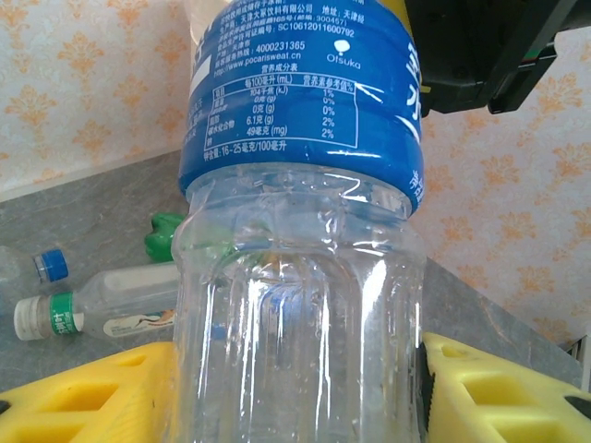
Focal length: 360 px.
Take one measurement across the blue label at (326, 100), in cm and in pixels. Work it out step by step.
True span ≈ 5.8 cm
Edge pixels: (190, 90), (419, 108)
Apparent span = √((419 − 190)² + (108 − 90)²) = 230 px
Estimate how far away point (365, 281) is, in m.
0.076
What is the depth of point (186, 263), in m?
0.078
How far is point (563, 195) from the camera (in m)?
0.510
